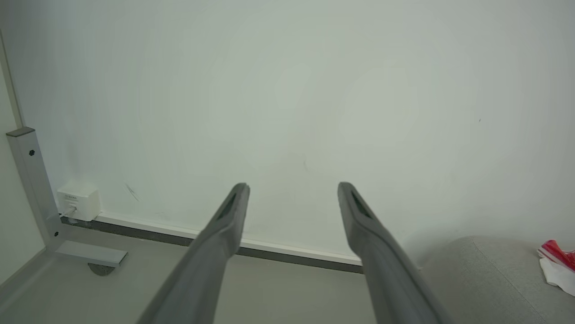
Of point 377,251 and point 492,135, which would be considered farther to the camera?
point 492,135

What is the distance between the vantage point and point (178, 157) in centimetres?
59.1

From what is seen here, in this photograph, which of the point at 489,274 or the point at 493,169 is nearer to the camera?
the point at 489,274

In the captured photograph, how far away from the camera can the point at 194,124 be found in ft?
1.807

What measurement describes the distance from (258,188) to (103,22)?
52.3cm

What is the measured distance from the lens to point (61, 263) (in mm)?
575

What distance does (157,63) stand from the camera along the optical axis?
48.8cm

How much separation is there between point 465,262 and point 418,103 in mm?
415

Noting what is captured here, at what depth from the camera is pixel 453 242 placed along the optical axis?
59.8 cm

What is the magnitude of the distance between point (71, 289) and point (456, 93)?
1088 mm

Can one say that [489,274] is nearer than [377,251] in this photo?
No

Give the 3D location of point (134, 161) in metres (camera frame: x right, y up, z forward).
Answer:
(-0.420, 0.028, 0.595)

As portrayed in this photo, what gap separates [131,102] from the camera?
0.526 m

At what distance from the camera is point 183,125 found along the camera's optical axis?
0.552 m

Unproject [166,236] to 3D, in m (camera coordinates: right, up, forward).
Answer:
(-0.393, -0.209, 0.705)

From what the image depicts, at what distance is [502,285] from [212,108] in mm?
770

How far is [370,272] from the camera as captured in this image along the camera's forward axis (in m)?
0.072

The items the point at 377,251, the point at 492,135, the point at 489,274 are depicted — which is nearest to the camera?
the point at 377,251

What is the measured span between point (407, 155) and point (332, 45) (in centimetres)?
34.9

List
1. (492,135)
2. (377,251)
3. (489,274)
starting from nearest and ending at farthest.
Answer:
1. (377,251)
2. (489,274)
3. (492,135)

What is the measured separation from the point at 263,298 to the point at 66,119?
725mm

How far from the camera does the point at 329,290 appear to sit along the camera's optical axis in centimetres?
71.3

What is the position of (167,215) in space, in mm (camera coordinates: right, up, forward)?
(-374, -137, 679)
